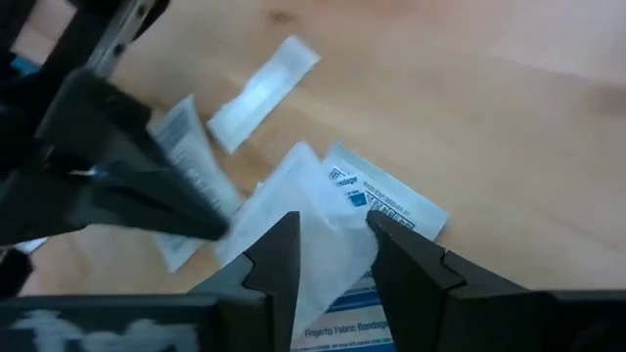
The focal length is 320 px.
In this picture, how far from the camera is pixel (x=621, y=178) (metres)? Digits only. 0.082
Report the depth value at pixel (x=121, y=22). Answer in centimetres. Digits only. 13.4
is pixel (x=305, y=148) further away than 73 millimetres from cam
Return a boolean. True
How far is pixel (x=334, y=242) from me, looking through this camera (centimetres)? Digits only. 11.4
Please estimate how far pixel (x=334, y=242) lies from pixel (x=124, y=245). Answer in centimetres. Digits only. 12.6
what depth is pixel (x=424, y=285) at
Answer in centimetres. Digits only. 7.2
